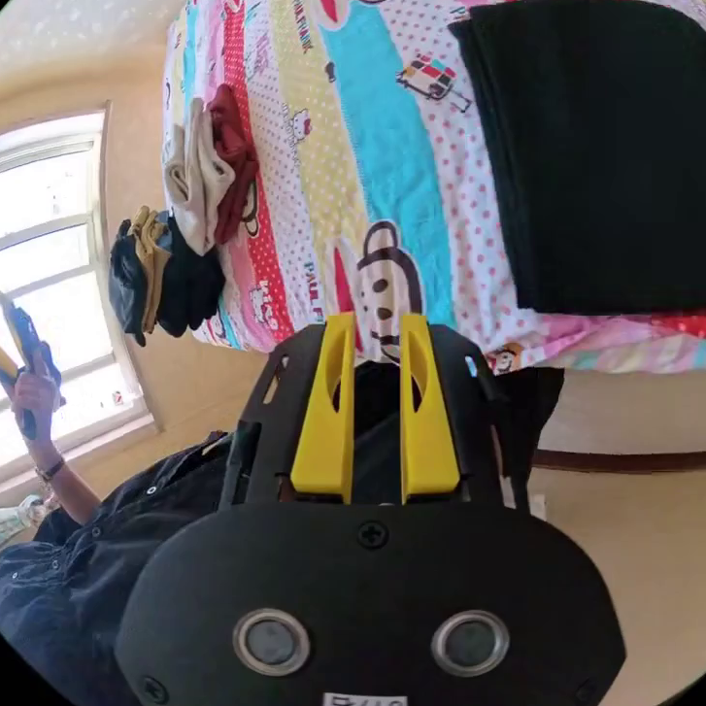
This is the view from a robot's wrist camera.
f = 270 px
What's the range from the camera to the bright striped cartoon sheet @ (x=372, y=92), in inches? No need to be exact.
Roughly 11 inches from the viewpoint.
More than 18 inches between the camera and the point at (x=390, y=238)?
nope
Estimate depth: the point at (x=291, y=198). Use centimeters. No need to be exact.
It's roughly 43 centimeters from the lens.
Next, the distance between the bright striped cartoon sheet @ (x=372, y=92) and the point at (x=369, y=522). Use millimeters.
That's roughly 452 millimeters.
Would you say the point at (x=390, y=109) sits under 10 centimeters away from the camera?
nope
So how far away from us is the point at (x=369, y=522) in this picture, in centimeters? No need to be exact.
About 5 centimeters.
